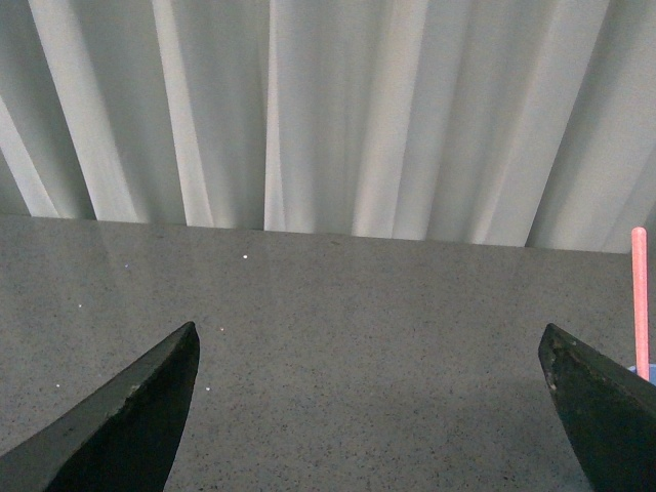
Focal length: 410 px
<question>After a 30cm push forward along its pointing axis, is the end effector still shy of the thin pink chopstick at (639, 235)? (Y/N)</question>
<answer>N</answer>
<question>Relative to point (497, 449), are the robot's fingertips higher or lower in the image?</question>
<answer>higher</answer>
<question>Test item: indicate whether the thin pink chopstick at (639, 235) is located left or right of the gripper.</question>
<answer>right</answer>
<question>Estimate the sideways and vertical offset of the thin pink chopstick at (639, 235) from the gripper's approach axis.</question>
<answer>right 21.5cm, down 6.6cm</answer>
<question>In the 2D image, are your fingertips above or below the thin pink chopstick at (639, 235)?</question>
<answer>below</answer>
